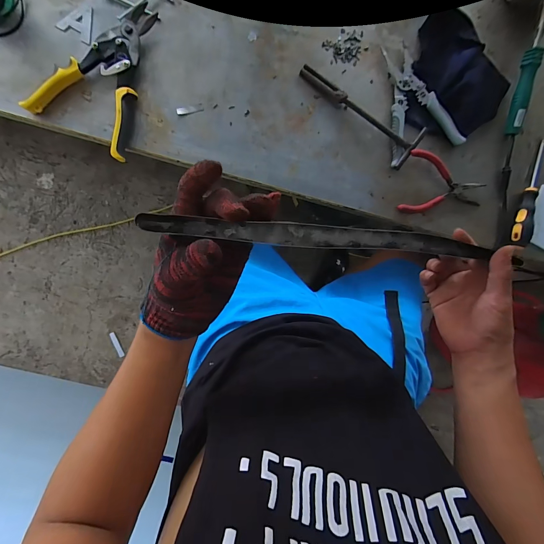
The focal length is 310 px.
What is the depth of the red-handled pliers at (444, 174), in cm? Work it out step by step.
Edge pixels: (397, 205), (479, 204)
True span parallel to the image plane ≈ 13.6 cm
Span in pixels = √((479 − 397)² + (205 − 204)²) = 82 px
Depth = focal length × true span / span in pixels = 310 × 13.6 / 82 = 51.4 cm
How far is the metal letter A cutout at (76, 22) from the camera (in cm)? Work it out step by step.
Edge pixels: (86, 4), (86, 44)
True span parallel to the image plane ≈ 6.2 cm
Span in pixels = 44 − 4 = 40 px
Depth = focal length × true span / span in pixels = 310 × 6.2 / 40 = 48.0 cm
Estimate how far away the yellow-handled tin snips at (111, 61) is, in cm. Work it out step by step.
Edge pixels: (19, 105), (158, 13)
True span parallel to the image plane ≈ 24.8 cm
Span in pixels = √((158 − 19)² + (105 − 13)²) = 167 px
Depth = focal length × true span / span in pixels = 310 × 24.8 / 167 = 46.0 cm
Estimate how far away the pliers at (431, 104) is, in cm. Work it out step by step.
Edge pixels: (381, 46), (392, 167)
True span parallel to the image plane ≈ 20.0 cm
Span in pixels = √((392 − 381)² + (167 − 46)²) = 121 px
Depth = focal length × true span / span in pixels = 310 × 20.0 / 121 = 51.2 cm
